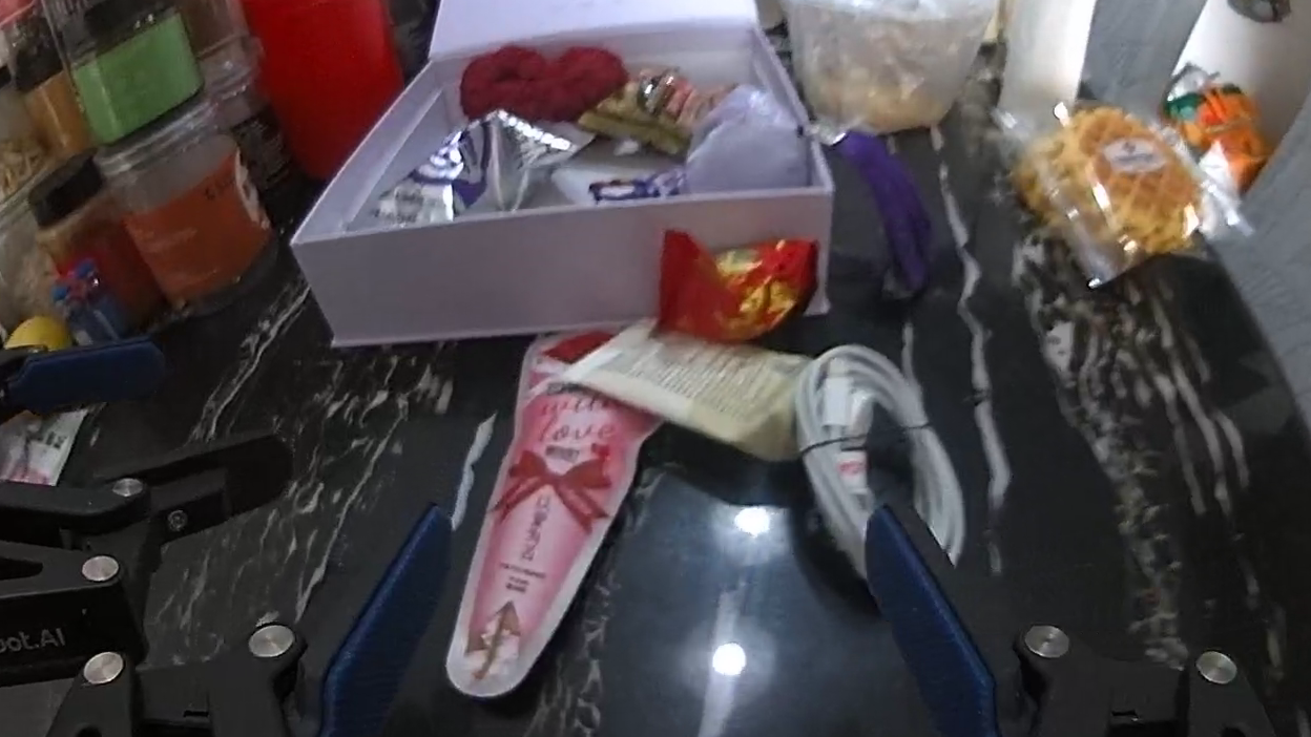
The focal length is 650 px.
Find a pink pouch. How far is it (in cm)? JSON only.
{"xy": [565, 477], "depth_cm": 20.3}
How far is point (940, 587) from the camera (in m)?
0.085
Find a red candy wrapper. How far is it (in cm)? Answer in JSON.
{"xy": [746, 292], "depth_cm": 22.0}
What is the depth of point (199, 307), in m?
0.301
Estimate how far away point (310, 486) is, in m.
0.219
